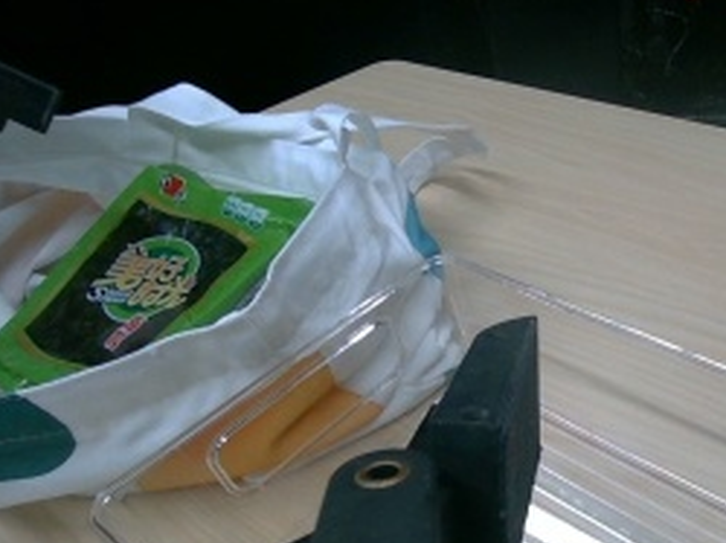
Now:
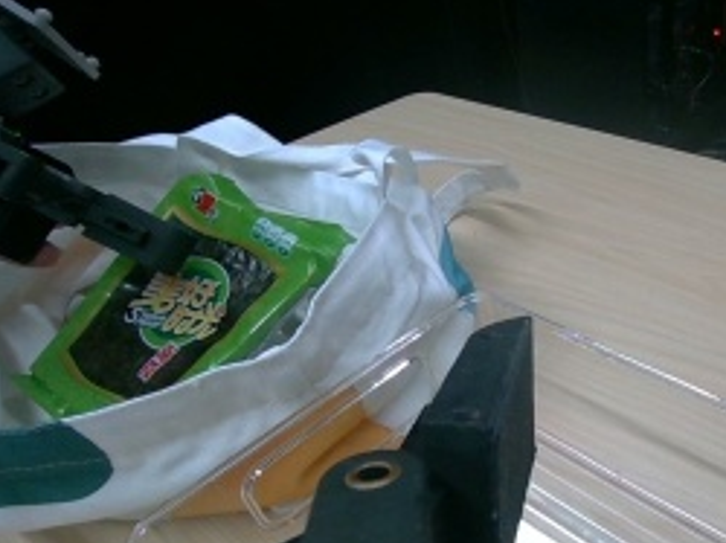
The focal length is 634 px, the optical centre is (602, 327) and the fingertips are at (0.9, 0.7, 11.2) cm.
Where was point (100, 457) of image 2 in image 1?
[60, 430]
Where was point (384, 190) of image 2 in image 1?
[344, 155]
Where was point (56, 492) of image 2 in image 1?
[20, 468]
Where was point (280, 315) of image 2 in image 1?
[249, 284]
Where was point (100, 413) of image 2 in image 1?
[56, 384]
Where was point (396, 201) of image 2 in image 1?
[357, 167]
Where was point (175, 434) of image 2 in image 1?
[137, 403]
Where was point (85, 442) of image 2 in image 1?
[43, 415]
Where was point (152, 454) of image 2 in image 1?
[115, 425]
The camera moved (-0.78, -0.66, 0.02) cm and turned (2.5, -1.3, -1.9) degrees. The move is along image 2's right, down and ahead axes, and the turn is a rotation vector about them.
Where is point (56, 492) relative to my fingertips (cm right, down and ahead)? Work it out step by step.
Same point in image 1: (20, 468)
Lens distortion: small
Without the rotation = (20, 468) rotated by (-2.5, 1.3, 1.9) degrees = (36, 475)
Shift in x = 36 − 56 = -20 px
Pixels from centre = 36 − 602 = -566 px
Depth = (focal length × move right − pixels from centre × move ahead) ÷ shift = (634 × (-0.78) − (-566) × 0.02) ÷ (-20) = (-494.52 − (-11.32)) ÷ (-20) = -483.2 ÷ (-20) = 24.2 cm
Right of the camera ≈ -21.1 cm
Down from the camera ≈ 6.4 cm
From the fingertips = (right, down, depth) − fingertips = (-21.1, 6.4, 24.2) − (0.9, 0.7, 11.2) = (-22.0, 5.7, 13.0) cm
Between the fingers? no
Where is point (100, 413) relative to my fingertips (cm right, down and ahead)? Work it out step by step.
Same point in image 1: (56, 384)
Lens distortion: small
Without the rotation = (56, 384) rotated by (-2.5, 1.3, 1.9) degrees = (76, 393)
Shift in x = 76 − 100 = -24 px
Pixels from centre = 76 − 602 = -526 px
Depth = (focal length × move right − pixels from centre × move ahead) ÷ shift = (634 × (-0.78) − (-526) × 0.02) ÷ (-24) = (-494.52 − (-10.52)) ÷ (-24) = -484 ÷ (-24) = 20.2 cm
Right of the camera ≈ -16.2 cm
Down from the camera ≈ 2.8 cm
From the fingertips = (right, down, depth) − fingertips = (-16.2, 2.8, 20.2) − (0.9, 0.7, 11.2) = (-17.1, 2.1, 9.0) cm
Between the fingers? no
